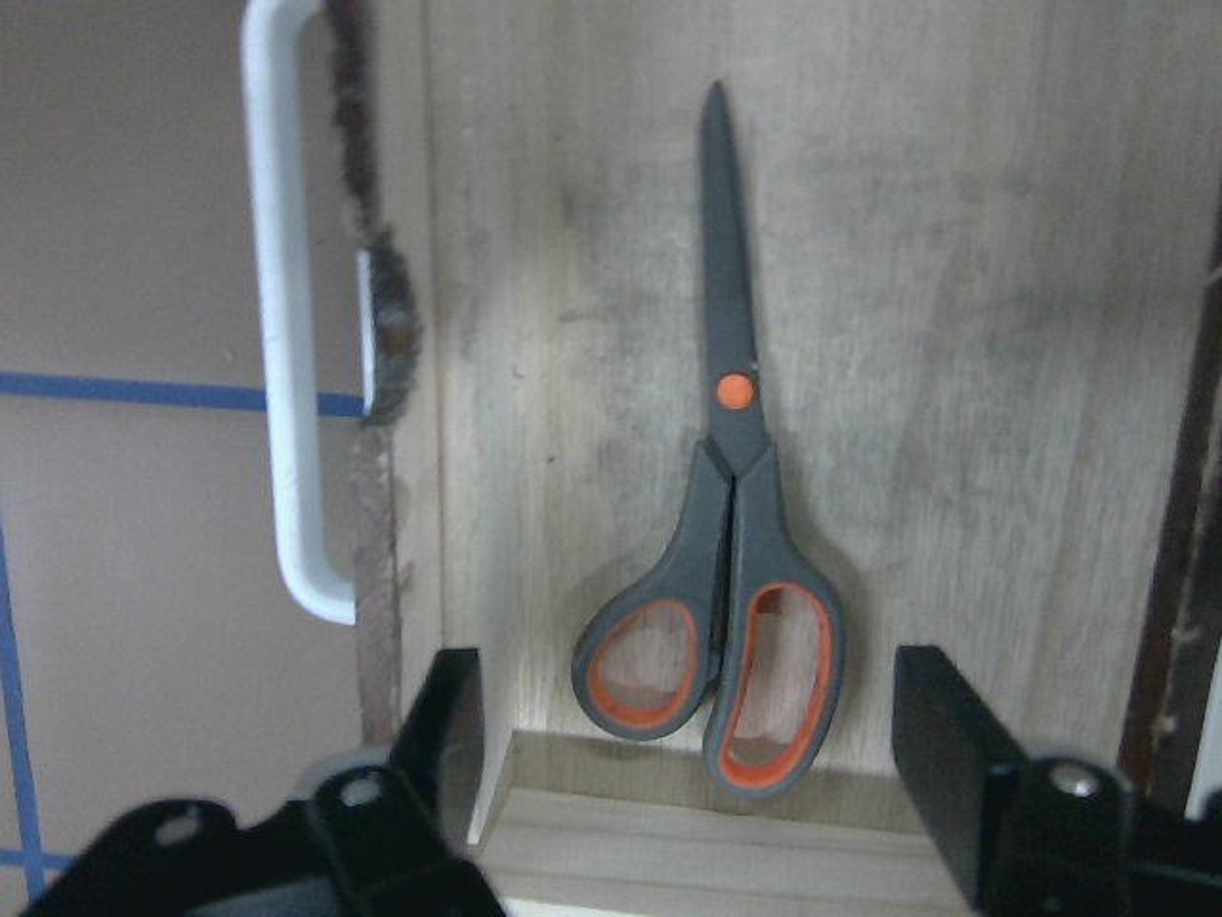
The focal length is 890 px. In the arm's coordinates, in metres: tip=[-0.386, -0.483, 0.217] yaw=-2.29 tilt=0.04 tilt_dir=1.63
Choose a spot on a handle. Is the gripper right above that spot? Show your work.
Handle: pixel (646, 654)
Where the gripper would land: (684, 497)
Error right in the picture ~ -0.012 m
Error up in the picture ~ -0.054 m
Picture right, in the arm's axes = (cos(yaw), sin(yaw)) = (cos(-2.29), sin(-2.29)) = (-0.659, -0.752)
Picture up, in the arm's axes = (-sin(yaw), cos(yaw)) = (0.752, -0.659)
Move = error right * picture right + error up * picture up = -0.012 * (-0.659, -0.752) + (-0.054) * (0.752, -0.659) = (-0.033, 0.045) m
New position = tip + move = (-0.386, -0.483) + (-0.033, 0.045) = (-0.419, -0.438) m
Length of the move = sqrt((-0.033)**2 + 0.045**2) = 0.056 m
Lined up (within 0.02 m)? 0.056 >= 0.02, so no
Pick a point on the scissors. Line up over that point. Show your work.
Scissors: pixel (732, 602)
Where the gripper would land: (684, 497)
Error right in the picture ~ 0.014 m
Error up in the picture ~ -0.031 m
Picture right, in the arm's axes = (cos(yaw), sin(yaw)) = (cos(-2.29), sin(-2.29)) = (-0.659, -0.752)
Picture up, in the arm's axes = (-sin(yaw), cos(yaw)) = (0.752, -0.659)
Move = error right * picture right + error up * picture up = 0.014 * (-0.659, -0.752) + (-0.031) * (0.752, -0.659) = (-0.033, 0.010) m
New position = tip + move = (-0.386, -0.483) + (-0.033, 0.010) = (-0.419, -0.473) m
Length of the move = sqrt((-0.033)**2 + 0.010**2) = 0.034 m
Lined up to begin with (within 0.02 m)? 0.034 >= 0.02, so no
